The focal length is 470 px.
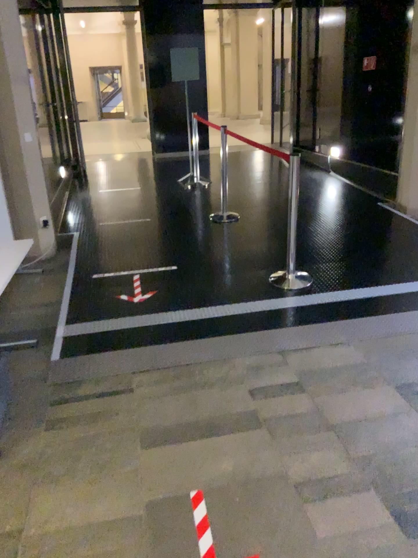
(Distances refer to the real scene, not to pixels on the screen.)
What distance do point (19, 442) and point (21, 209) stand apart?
288 cm

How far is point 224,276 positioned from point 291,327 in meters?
0.91

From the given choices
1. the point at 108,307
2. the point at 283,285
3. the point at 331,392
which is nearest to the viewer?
the point at 331,392

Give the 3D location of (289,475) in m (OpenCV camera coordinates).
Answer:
(0.34, 0.84, 1.94)

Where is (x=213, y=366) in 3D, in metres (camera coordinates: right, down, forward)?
(0.03, 0.56, 2.77)

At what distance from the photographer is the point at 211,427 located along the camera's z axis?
7.43 ft

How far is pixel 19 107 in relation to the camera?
4.44 meters

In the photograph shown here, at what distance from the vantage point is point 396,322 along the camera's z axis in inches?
125

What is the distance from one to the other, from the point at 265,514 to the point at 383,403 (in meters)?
0.94

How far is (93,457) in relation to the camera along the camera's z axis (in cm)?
209

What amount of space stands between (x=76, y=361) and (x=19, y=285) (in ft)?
5.11

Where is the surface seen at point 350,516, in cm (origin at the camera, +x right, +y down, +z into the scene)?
(53, 91, 175)

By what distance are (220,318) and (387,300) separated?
1279 mm

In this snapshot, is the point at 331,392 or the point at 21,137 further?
the point at 21,137

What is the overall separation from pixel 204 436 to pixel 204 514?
45 cm

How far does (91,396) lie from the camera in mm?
2527

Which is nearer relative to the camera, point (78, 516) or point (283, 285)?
point (78, 516)

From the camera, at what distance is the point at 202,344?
301 centimetres

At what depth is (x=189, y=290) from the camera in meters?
3.71

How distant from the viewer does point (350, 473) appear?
1944mm

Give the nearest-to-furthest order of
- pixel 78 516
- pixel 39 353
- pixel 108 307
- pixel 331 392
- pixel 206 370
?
pixel 78 516, pixel 331 392, pixel 206 370, pixel 39 353, pixel 108 307

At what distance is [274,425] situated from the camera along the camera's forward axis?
2.25m
